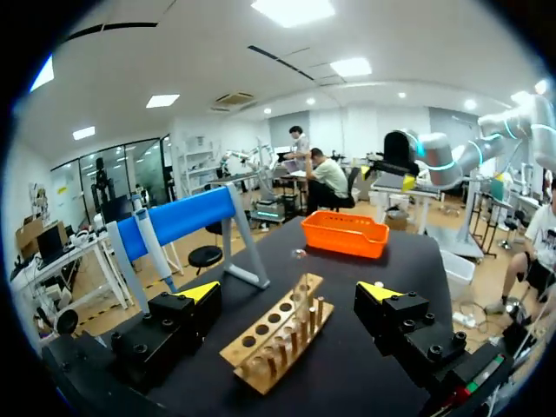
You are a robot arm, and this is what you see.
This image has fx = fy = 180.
farther target (the spot at x=255, y=234, the spot at x=221, y=229): The spot at x=255, y=234.
farther target (the spot at x=184, y=162, the spot at x=276, y=212): The spot at x=184, y=162.
farther target (the spot at x=342, y=280, the spot at x=302, y=171): The spot at x=302, y=171.
camera depth of the spot at x=324, y=62: 7ft.
spatial distance the spot at x=342, y=280 to the spot at x=184, y=162: 16ft.
Distance (the spot at x=302, y=171, the spot at x=324, y=62): 6ft.
